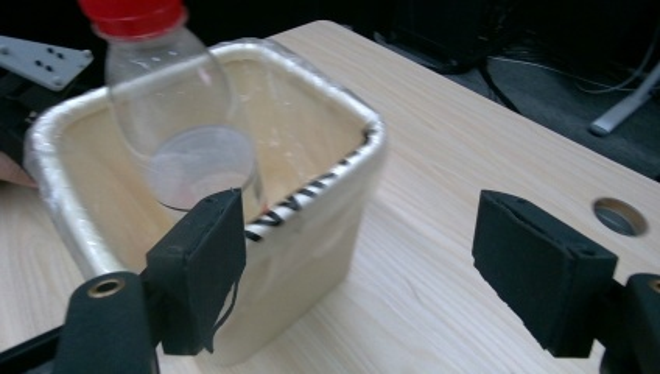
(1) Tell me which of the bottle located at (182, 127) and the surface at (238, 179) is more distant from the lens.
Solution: the surface at (238, 179)
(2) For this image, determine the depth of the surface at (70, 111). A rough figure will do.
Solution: around 0.20 m
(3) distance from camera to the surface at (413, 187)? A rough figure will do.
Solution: around 0.36 m
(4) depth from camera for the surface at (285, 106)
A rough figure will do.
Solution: around 0.26 m
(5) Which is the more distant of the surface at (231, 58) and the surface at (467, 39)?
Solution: the surface at (467, 39)
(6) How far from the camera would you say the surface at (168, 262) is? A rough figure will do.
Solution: around 0.06 m
